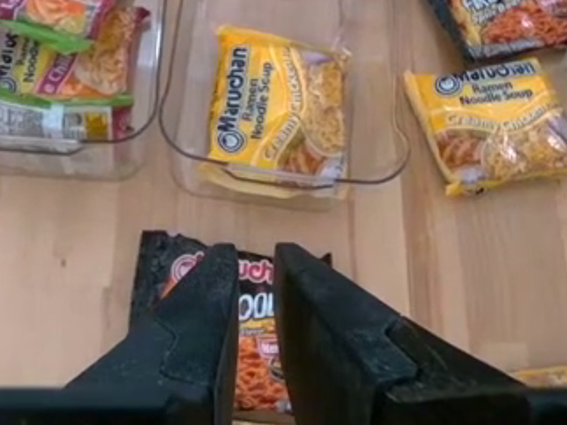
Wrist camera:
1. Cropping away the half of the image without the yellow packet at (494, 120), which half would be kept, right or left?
right
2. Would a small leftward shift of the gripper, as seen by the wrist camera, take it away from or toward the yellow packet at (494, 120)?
away from
